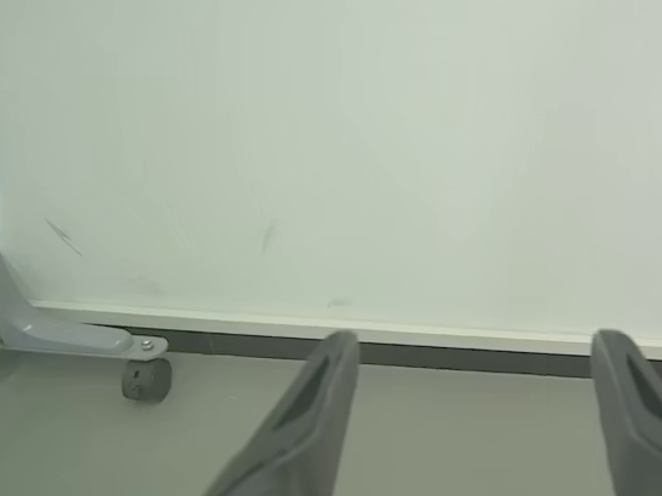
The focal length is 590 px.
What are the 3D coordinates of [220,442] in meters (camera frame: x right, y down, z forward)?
(-0.128, 0.231, 0.714)

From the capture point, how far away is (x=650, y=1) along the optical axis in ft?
1.750

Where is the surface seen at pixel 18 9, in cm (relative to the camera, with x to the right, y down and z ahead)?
(-30.8, -23.9, 69.8)

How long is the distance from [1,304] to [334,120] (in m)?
0.455

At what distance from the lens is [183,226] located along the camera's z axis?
2.539 ft

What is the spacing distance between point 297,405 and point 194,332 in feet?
2.489

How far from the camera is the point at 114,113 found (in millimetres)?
726

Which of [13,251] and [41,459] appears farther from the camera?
[13,251]

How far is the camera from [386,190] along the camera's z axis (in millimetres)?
687

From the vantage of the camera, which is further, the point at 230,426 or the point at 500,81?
the point at 230,426

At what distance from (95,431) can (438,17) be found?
0.611 meters

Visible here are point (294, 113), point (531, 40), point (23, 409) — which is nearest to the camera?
point (531, 40)

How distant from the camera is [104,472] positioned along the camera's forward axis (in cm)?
69.3

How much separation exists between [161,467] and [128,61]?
17.38 inches

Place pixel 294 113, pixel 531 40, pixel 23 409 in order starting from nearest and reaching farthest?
pixel 531 40
pixel 294 113
pixel 23 409

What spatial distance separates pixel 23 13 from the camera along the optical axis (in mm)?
699

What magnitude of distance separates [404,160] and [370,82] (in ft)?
0.287

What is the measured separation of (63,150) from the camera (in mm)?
762

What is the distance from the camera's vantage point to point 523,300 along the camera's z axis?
0.705m

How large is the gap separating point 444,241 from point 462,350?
0.535 feet

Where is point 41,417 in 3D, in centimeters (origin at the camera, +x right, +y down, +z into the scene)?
(-34.9, 21.1, 78.3)

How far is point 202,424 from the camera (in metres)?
0.743

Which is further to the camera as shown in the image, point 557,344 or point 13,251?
point 13,251
